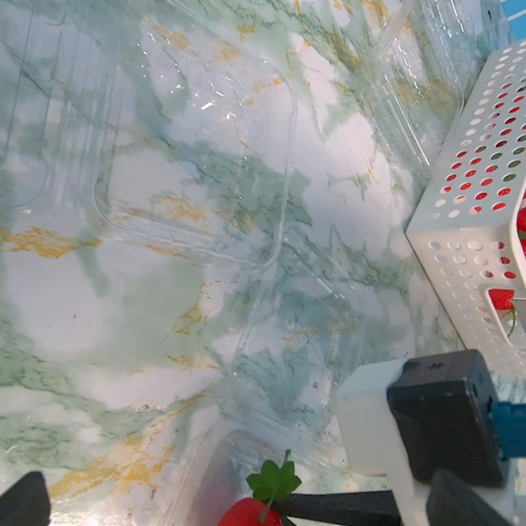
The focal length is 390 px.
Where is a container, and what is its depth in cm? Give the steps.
Pixel: (190, 186)
Edge pixels: (178, 252), (219, 34)
Size in pixels = √((219 − 178)² + (252 − 34)²) = 222 px
Physical size ≈ 11.7 cm
Depth = focal length × physical size ÷ size in pixels = 390 × 11.7 ÷ 222 = 20.6 cm
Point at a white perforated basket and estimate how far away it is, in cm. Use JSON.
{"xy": [463, 237], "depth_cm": 29.2}
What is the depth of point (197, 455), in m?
0.210
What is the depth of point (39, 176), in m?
0.164
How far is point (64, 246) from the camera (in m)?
0.170
